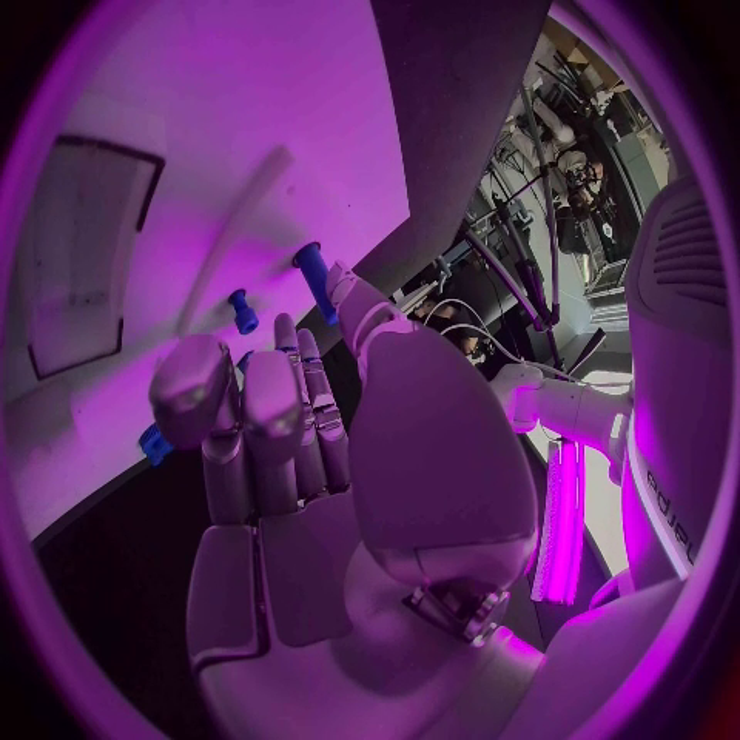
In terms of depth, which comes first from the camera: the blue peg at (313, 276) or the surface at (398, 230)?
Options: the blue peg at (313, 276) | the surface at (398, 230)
the blue peg at (313, 276)
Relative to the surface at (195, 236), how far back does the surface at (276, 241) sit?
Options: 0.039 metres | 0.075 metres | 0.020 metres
0.039 metres
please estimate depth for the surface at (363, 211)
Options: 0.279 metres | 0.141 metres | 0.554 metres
0.141 metres
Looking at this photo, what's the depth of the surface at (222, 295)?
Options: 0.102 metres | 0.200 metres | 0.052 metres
0.102 metres
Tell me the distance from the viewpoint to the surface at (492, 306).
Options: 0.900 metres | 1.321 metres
1.321 metres
